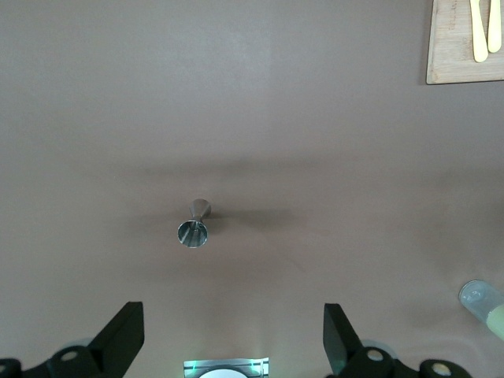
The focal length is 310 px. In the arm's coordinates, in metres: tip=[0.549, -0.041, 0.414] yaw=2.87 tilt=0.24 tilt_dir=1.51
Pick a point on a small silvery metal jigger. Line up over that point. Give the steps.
Small silvery metal jigger: pixel (193, 234)
Going straight down, the gripper lands at: (236, 154)
Error right in the picture: about -0.072 m
Error up in the picture: about -0.105 m
Picture right, in the arm's axes = (cos(yaw), sin(yaw)) = (cos(2.87), sin(2.87)) = (-0.963, 0.268)
Picture up, in the arm's axes = (-sin(yaw), cos(yaw)) = (-0.268, -0.963)
Move = error right * picture right + error up * picture up = -0.072 * (-0.963, 0.268) + (-0.105) * (-0.268, -0.963) = (0.097, 0.082) m
Goal = tip + move = (0.549, -0.041) + (0.097, 0.082) = (0.646, 0.041) m
Distance to move = sqrt(0.097^2 + 0.082^2) = 0.127 m
Lined up to begin with (within 0.02 m)? 0.127 >= 0.02, so no
